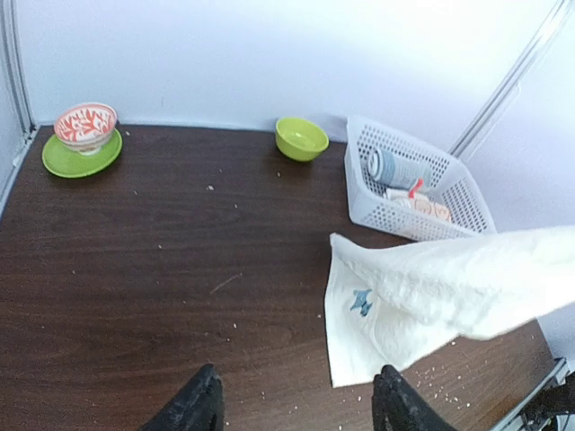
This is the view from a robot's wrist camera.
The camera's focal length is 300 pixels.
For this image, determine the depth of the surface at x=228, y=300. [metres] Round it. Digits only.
0.39

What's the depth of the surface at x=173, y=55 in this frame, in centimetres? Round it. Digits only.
47

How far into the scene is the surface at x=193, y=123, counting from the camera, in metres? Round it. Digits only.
0.60

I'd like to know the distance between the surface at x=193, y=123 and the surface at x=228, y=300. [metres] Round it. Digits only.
0.40

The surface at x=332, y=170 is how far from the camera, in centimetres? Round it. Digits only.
63

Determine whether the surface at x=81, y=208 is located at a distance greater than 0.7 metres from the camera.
No.

